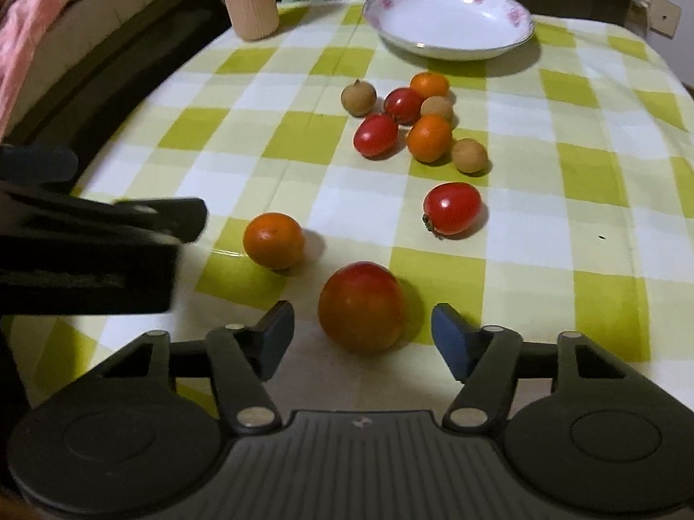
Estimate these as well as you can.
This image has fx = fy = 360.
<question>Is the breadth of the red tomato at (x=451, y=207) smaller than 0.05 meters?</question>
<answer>yes</answer>
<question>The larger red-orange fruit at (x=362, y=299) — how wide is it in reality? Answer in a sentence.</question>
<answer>The true width of the larger red-orange fruit at (x=362, y=299) is 0.041 meters.</answer>
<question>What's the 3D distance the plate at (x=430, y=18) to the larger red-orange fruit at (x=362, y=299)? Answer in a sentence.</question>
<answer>The vector from the plate at (x=430, y=18) to the larger red-orange fruit at (x=362, y=299) has a length of 0.356 meters.</answer>
